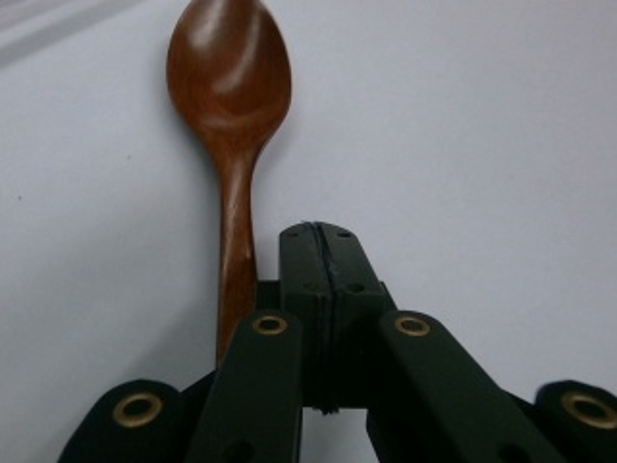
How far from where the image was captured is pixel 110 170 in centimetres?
12.5

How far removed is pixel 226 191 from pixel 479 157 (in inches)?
3.88

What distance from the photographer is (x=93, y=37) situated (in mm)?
148

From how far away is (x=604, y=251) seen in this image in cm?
14.9

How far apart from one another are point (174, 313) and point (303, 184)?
58mm

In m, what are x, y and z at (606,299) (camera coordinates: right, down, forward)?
(0.094, 0.022, 0.140)

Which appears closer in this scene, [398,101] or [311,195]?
[311,195]

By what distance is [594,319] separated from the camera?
135mm

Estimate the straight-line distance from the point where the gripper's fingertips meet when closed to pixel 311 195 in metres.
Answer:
0.029

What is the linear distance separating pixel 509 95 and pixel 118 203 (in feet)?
0.517

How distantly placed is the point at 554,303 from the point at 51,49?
0.624 ft

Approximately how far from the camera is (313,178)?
0.455 feet

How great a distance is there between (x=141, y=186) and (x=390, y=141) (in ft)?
0.286

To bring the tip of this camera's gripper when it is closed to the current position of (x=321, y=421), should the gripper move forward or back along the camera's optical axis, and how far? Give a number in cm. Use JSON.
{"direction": "back", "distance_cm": 1.8}

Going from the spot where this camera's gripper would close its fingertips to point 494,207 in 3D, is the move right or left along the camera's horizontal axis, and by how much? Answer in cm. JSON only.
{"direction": "right", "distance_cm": 6.2}

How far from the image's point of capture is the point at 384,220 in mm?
136

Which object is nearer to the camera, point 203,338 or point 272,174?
point 203,338

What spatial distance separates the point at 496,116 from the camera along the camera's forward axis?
0.170m

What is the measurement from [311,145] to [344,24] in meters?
0.069

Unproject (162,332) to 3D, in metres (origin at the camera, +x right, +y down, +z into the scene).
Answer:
(-0.038, 0.027, 0.107)

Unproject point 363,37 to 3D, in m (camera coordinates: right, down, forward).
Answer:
(0.023, -0.081, 0.177)

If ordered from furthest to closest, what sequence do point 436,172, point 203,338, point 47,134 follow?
1. point 436,172
2. point 47,134
3. point 203,338

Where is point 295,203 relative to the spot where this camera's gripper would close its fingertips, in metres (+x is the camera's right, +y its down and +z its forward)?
(-0.006, -0.015, 0.020)

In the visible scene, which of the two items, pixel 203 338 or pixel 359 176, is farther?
pixel 359 176

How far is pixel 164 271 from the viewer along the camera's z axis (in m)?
0.114

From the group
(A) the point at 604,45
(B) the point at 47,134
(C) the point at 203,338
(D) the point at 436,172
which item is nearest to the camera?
(C) the point at 203,338

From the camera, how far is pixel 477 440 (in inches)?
1.96
